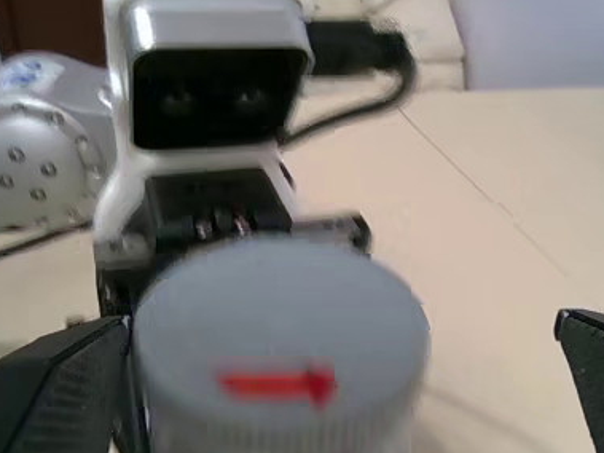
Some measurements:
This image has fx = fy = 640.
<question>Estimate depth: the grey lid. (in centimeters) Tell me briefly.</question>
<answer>Maybe 10.0 centimetres.</answer>
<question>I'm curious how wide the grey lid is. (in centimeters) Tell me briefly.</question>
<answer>Best guess: 4.4 centimetres.</answer>
